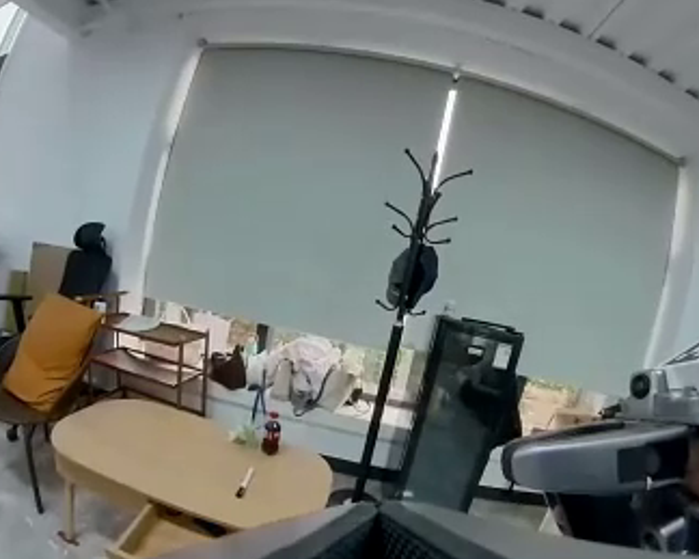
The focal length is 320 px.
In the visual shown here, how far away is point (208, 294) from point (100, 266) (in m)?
0.692

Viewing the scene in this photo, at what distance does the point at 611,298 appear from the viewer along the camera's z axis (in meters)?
1.741

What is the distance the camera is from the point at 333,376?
5.702ft

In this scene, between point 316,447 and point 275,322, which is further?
point 275,322

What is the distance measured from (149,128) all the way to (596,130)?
2.888 metres

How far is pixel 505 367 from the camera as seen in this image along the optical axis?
1251mm

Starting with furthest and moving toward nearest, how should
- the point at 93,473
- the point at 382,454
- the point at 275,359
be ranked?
the point at 275,359 > the point at 382,454 > the point at 93,473

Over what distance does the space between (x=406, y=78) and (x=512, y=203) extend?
1.025 meters

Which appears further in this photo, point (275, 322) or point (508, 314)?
point (275, 322)

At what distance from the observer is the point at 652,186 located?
5.705ft

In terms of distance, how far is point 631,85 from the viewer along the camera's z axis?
1.491m

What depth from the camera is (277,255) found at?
2.003 m

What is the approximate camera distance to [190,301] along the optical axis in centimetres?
207.3

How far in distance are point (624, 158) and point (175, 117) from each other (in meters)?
3.057

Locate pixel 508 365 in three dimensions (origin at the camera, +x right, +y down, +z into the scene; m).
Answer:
(0.671, 0.351, 1.251)

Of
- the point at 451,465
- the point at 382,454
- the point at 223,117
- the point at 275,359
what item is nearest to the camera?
the point at 451,465

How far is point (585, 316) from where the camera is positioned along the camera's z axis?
175.5 centimetres

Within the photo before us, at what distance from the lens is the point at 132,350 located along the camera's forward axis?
1852mm

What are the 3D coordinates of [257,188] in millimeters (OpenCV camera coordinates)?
(-573, -577, 2034)

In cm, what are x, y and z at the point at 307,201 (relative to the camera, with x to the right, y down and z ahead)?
(-25.5, -47.5, 199.3)

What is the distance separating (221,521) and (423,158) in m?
1.998

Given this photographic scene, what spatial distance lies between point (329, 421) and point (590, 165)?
7.514 ft

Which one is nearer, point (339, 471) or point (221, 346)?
point (339, 471)
